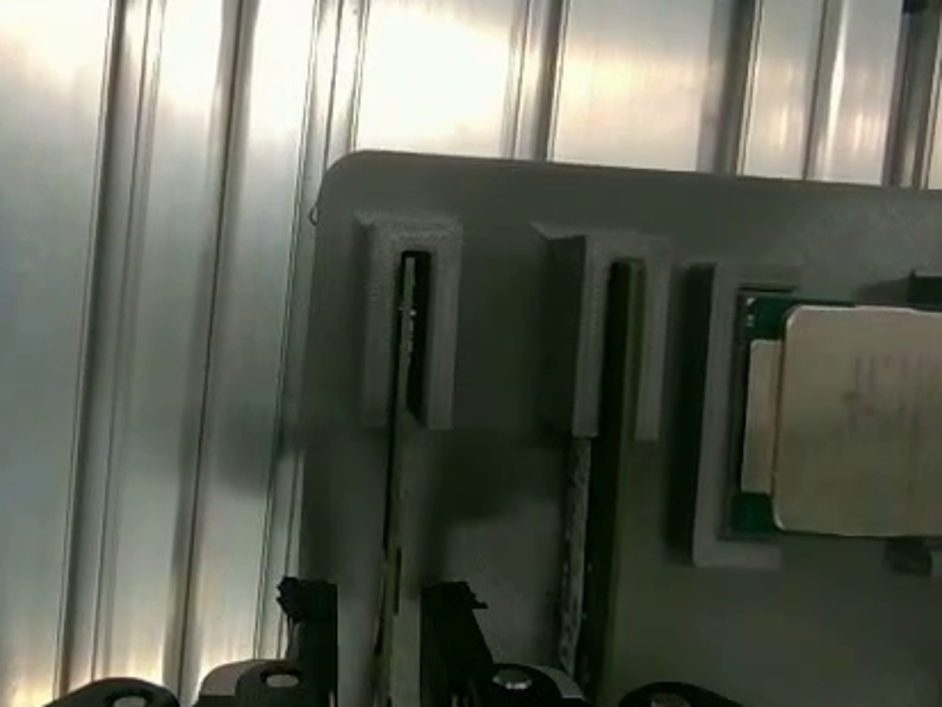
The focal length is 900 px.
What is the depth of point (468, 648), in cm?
11.5
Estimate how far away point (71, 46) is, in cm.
17.7
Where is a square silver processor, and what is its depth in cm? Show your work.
Pixel: (870, 407)
Edge pixels: (860, 534), (878, 309)
Apparent size = √((878 - 860)² + (534 - 309)²) = 226 px
Physical size ≈ 4.2 cm
Distance from the camera = focal length × physical size / apparent size = 900 × 4.2 / 226 = 16.7 cm
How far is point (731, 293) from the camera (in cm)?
16.9
